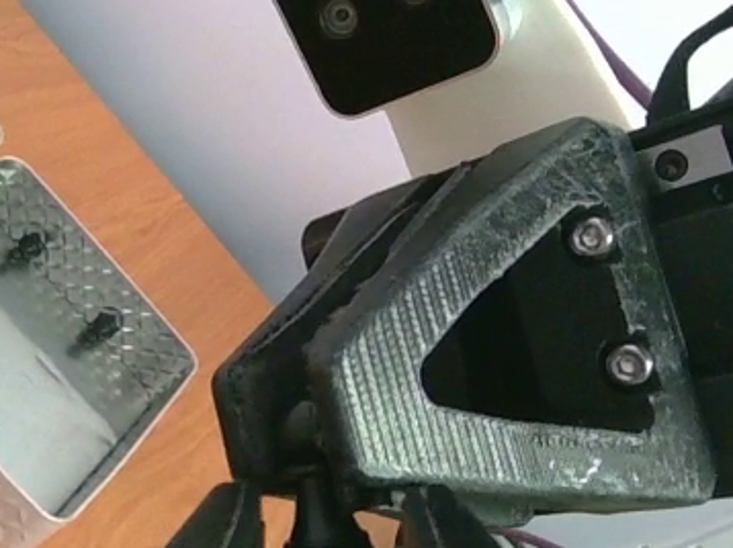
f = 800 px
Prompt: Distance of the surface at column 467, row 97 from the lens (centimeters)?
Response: 17.2 cm

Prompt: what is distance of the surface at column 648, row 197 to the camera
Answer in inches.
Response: 5.9 in

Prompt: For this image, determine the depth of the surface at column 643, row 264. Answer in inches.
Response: 5.4 in

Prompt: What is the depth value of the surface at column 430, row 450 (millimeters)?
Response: 93 mm

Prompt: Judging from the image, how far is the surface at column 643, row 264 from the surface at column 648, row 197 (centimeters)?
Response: 1.8 cm

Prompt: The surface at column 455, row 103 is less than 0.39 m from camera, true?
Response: yes

